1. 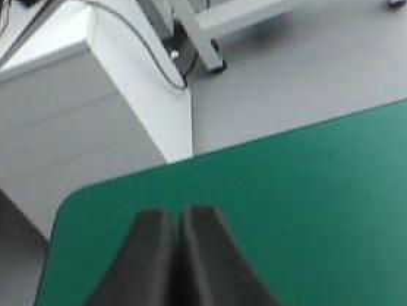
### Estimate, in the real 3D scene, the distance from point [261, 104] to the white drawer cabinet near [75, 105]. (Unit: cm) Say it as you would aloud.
fifty centimetres

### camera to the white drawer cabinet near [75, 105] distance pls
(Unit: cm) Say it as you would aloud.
one hundred fifty-two centimetres

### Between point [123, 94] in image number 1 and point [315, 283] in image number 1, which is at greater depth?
point [123, 94] in image number 1

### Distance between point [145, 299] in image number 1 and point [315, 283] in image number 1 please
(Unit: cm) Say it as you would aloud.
forty-four centimetres

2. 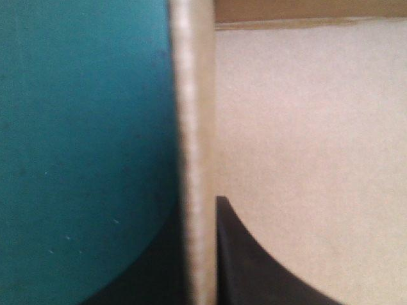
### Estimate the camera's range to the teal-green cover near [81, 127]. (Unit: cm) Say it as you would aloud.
fourteen centimetres

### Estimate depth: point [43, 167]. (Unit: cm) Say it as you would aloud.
fourteen centimetres

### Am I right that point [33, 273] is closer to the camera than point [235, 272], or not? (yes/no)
no

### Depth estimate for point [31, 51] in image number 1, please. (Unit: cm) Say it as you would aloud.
one hundred forty-six centimetres

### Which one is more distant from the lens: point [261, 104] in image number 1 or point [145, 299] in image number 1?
point [261, 104] in image number 1

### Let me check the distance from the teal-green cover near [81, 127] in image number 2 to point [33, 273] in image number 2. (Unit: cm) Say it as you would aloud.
seven centimetres

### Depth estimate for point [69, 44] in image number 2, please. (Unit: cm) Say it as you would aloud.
thirteen centimetres

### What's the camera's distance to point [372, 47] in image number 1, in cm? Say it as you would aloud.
one hundred seventy-nine centimetres

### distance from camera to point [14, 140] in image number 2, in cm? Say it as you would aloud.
fourteen centimetres

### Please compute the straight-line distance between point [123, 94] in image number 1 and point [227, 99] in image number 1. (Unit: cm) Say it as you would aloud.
forty-two centimetres

